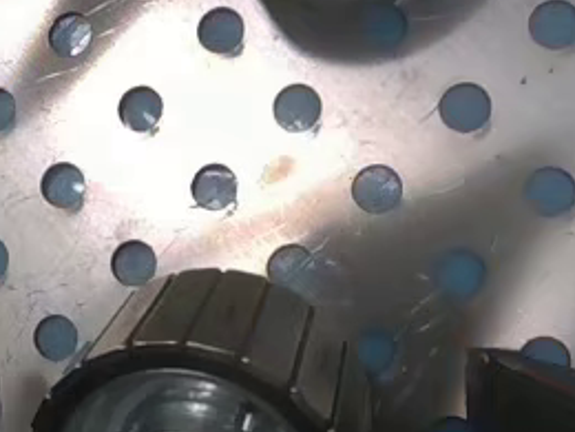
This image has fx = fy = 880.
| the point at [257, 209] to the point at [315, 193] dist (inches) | 0.3 |
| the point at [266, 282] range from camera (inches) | 4.2 |
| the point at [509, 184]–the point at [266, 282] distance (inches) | 1.2 |
